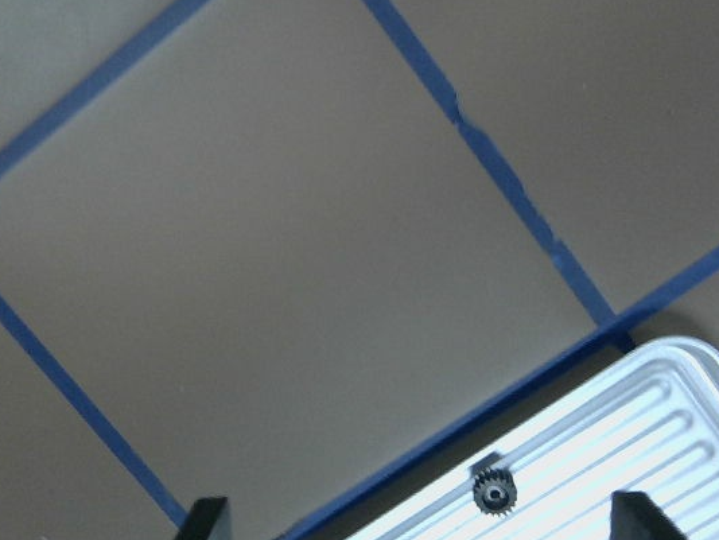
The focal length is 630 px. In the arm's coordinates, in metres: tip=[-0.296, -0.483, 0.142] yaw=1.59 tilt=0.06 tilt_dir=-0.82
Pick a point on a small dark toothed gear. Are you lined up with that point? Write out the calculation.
Small dark toothed gear: at (494, 492)
Spot straight below the gripper: (409, 352)
Error right in the image ≈ 0.042 m
Error up in the image ≈ -0.069 m
Image right, in the arm's axes = (cos(yaw), sin(yaw)) = (cos(1.59), sin(1.59)) = (-0.019, 1.000)
Image up, in the arm's axes = (-sin(yaw), cos(yaw)) = (-1.000, -0.019)
Move = error right × image right + error up × image up = 0.042 × (-0.019, 1.000) + (-0.069) × (-1.000, -0.019) = (0.068, 0.043) m
Goal = tip + move = (-0.296, -0.483) + (0.068, 0.043) = (-0.228, -0.440) m
Length of the move = √(0.068² + 0.043²) = 0.080 m
Lined up (within 0.02 m)? 0.080 ≥ 0.02, so no
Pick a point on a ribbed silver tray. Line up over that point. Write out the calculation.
Ribbed silver tray: at (665, 424)
Spot straight below the gripper: (409, 352)
Error right in the image ≈ 0.125 m
Error up in the image ≈ -0.037 m
Image right, in the arm's axes = (cos(yaw), sin(yaw)) = (cos(1.59), sin(1.59)) = (-0.019, 1.000)
Image up, in the arm's axes = (-sin(yaw), cos(yaw)) = (-1.000, -0.019)
Move = error right × image right + error up × image up = 0.125 × (-0.019, 1.000) + (-0.037) × (-1.000, -0.019) = (0.035, 0.126) m
Goal = tip + move = (-0.296, -0.483) + (0.035, 0.126) = (-0.261, -0.357) m
Length of the move = √(0.035² + 0.126²) = 0.131 m
Lined up already (within 0.02 m)? 0.131 ≥ 0.02, so no
